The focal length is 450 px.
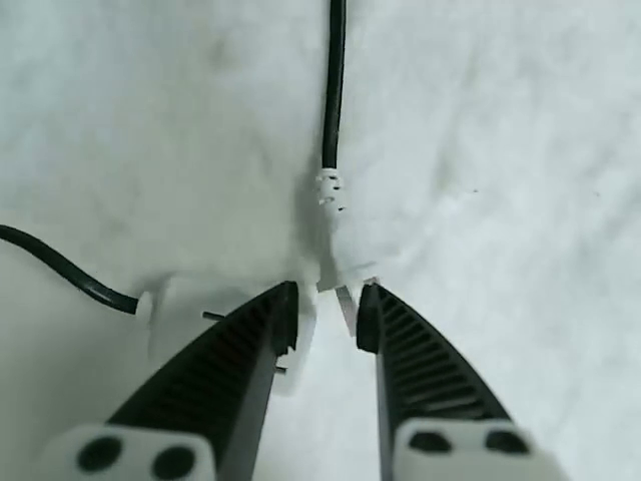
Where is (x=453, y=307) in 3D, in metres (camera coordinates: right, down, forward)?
(0.048, 0.025, 0.158)

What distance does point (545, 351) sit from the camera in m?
0.158

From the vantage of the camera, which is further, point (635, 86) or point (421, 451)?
point (635, 86)

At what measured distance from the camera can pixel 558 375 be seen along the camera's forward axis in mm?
159

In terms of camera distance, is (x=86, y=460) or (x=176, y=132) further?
(x=176, y=132)

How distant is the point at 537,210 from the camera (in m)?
0.154

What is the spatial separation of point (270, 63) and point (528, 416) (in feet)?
0.498

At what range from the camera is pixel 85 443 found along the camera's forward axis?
7.4cm

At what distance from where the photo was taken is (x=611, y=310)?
156 mm

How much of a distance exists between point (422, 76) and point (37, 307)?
15.7 centimetres

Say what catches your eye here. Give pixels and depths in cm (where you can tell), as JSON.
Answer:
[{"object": "cord", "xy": [335, 81]}, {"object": "white plug", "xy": [331, 242], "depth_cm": 15.5}, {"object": "table", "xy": [521, 120], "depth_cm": 15.1}]

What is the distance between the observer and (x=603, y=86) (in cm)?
15.0

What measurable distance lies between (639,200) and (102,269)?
7.33 inches

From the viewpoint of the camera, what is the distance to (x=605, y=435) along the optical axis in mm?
159

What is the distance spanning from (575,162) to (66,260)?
17.7 centimetres

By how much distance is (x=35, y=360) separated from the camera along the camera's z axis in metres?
0.167

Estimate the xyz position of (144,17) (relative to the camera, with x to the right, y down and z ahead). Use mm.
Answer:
(-59, -75, 158)

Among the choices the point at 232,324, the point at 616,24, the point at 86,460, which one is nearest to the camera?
the point at 86,460
